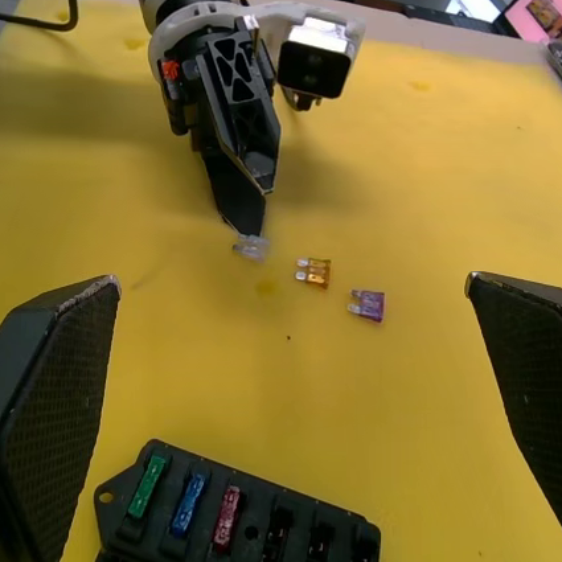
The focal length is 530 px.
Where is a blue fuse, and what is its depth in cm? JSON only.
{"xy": [185, 503], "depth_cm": 17.1}
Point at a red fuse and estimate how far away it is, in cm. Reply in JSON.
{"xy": [225, 517], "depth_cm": 16.8}
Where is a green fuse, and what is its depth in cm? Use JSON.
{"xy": [143, 489], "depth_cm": 17.5}
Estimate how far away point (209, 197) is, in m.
0.307
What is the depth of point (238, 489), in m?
0.176
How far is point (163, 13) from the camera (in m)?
0.296
